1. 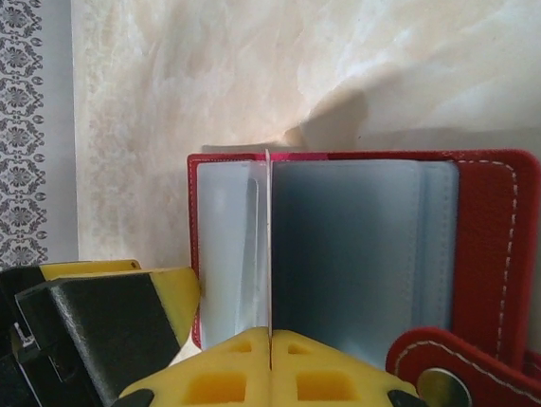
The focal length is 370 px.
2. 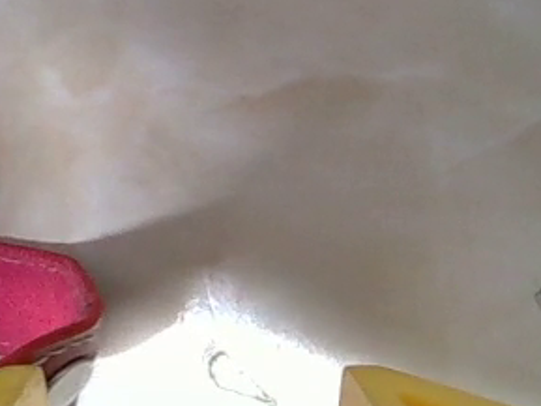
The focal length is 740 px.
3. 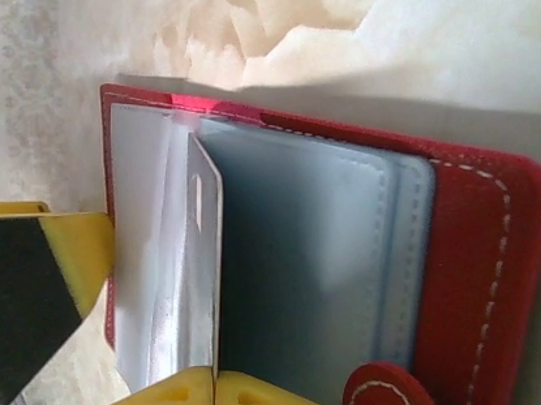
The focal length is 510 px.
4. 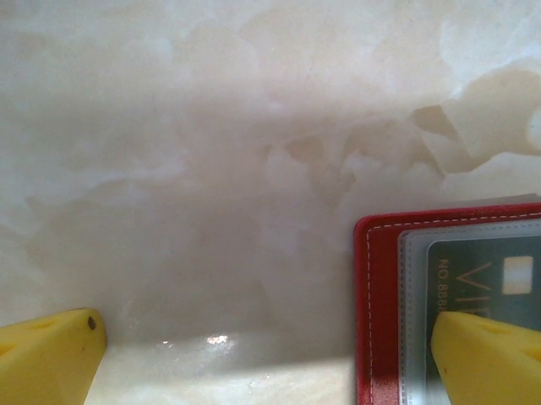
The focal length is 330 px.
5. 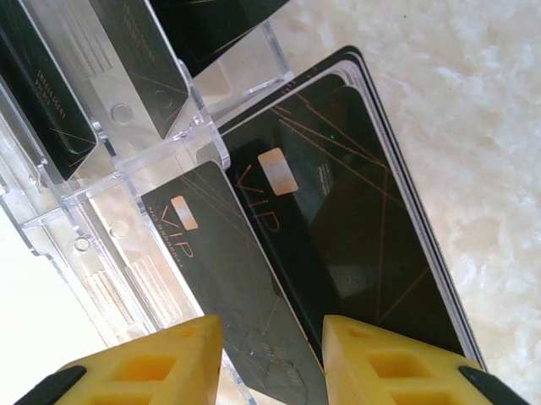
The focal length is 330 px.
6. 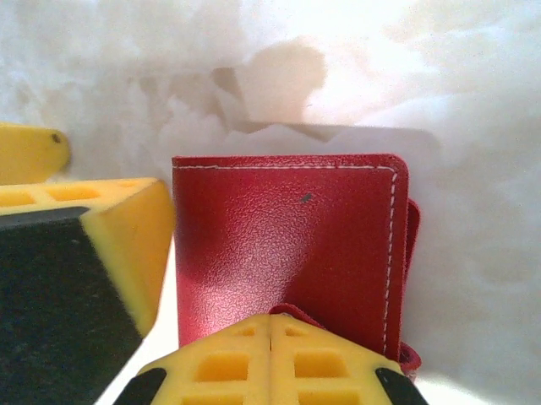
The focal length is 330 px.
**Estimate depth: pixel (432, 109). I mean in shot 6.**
3.2in

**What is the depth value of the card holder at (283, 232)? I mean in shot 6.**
3.5in

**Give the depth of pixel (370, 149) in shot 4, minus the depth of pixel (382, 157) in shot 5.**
1.2in

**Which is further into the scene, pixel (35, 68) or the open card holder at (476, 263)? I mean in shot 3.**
pixel (35, 68)

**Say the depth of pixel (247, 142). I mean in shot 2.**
4.4in

